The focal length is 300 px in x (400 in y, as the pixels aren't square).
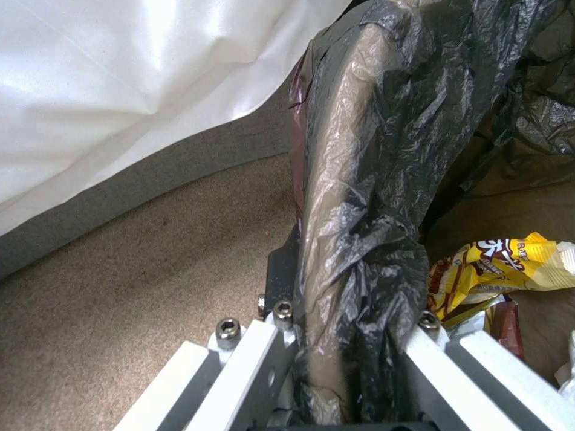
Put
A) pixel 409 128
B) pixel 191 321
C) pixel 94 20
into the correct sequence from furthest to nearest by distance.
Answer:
pixel 191 321, pixel 94 20, pixel 409 128

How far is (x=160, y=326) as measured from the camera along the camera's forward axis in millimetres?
438

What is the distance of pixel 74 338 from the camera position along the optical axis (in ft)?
1.440

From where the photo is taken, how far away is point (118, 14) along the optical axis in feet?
0.640

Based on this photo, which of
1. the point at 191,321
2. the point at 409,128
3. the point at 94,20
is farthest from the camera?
the point at 191,321

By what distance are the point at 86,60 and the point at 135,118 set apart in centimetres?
5.2

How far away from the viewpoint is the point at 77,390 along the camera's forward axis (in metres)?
0.411

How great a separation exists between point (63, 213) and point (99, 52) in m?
0.356

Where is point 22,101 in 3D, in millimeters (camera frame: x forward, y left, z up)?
(200, 181, 59)

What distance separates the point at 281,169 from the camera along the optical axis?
0.538 m

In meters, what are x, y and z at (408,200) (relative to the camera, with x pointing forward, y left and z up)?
(0.117, -0.048, 0.004)

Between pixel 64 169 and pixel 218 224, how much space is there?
0.263m

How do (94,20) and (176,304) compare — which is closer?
(94,20)

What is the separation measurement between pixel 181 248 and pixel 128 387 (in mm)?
168

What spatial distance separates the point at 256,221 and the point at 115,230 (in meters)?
0.247

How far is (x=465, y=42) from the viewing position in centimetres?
11.8

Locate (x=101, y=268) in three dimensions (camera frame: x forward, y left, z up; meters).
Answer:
(0.482, 0.307, -0.065)

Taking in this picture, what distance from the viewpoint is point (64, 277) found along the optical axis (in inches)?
18.88

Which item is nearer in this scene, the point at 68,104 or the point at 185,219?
the point at 68,104

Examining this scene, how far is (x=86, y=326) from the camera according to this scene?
0.445 meters

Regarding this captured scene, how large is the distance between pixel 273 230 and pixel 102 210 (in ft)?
0.958

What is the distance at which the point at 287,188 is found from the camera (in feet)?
1.715

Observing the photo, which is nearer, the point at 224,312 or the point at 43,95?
the point at 43,95
